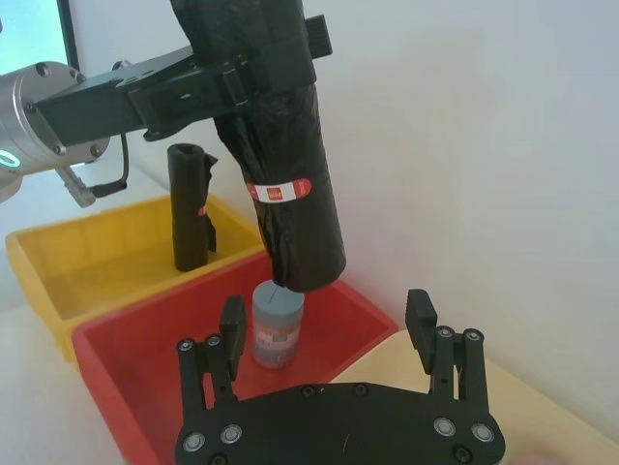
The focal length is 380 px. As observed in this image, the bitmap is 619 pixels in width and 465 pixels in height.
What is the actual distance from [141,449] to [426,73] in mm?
346

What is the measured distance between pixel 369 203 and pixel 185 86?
271mm

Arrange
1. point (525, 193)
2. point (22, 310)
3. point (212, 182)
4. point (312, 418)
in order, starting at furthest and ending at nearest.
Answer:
point (212, 182), point (22, 310), point (525, 193), point (312, 418)

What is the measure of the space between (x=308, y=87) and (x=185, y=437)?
132 millimetres

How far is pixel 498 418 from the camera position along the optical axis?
33.0cm

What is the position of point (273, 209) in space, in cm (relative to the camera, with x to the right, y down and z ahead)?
(-2.0, -1.2, 19.8)

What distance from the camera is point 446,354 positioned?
0.462 feet

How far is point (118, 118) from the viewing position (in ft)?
0.611

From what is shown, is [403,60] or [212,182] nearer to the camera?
[403,60]

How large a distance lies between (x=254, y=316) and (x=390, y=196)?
173 mm

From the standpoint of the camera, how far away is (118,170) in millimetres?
702

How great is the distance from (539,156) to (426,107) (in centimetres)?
9.8

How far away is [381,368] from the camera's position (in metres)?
0.349

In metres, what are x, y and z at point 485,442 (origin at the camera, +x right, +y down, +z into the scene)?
(0.045, 0.054, 0.098)

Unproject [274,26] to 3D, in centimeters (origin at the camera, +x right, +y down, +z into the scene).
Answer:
(-1.4, -7.5, 13.8)

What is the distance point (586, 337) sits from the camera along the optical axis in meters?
0.287

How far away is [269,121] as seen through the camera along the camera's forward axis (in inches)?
6.39

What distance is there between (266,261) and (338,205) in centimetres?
10.3

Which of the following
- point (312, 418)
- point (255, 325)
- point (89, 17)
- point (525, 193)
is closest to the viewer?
point (312, 418)

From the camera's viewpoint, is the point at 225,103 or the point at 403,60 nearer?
the point at 225,103

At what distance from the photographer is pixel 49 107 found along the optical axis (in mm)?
192

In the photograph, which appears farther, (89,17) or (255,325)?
(89,17)

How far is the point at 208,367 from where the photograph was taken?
0.141 meters
